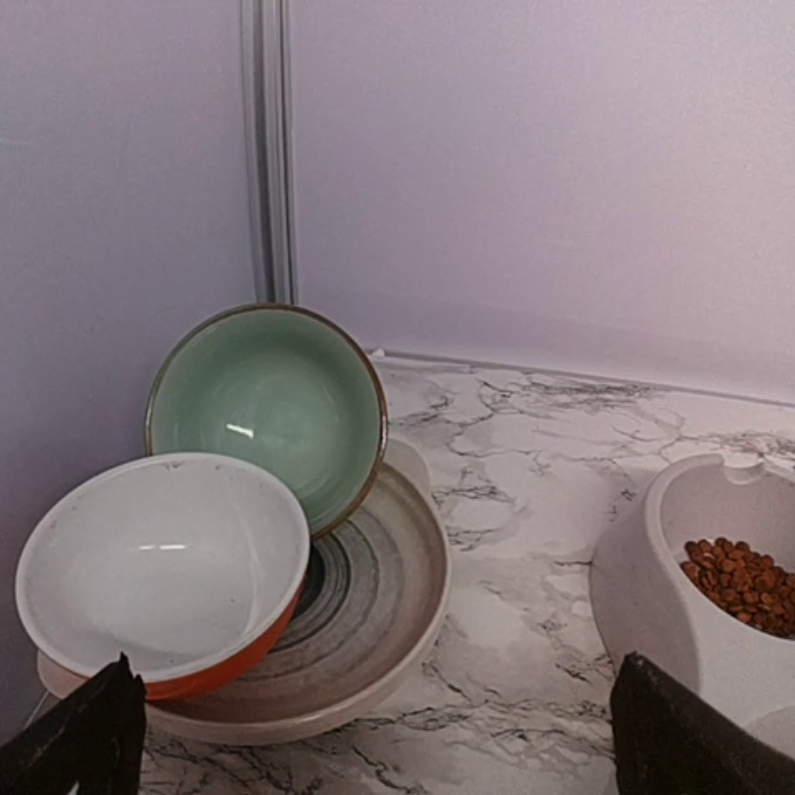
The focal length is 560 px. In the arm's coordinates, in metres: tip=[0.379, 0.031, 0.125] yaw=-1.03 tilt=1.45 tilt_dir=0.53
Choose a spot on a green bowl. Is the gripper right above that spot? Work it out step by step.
Green bowl: pixel (270, 388)
Going straight down, the gripper lands: below the picture
Gap right in the picture ≈ -0.052 m
Gap up in the picture ≈ 0.201 m
Picture right, in the arm's axes = (cos(yaw), sin(yaw)) = (cos(-1.03), sin(-1.03)) = (0.515, -0.857)
Picture up, in the arm's axes = (-sin(yaw), cos(yaw)) = (0.857, 0.515)
Move = gap right × picture right + gap up × picture up = -0.052 × (0.515, -0.857) + 0.201 × (0.857, 0.515) = (0.145, 0.148) m
New position = tip + move = (0.379, 0.031) + (0.145, 0.148) = (0.524, 0.179) m
Distance to move = √(0.145² + 0.148²) = 0.207 m
Lined up (within 0.02 m)? 0.207 ≥ 0.02, so no
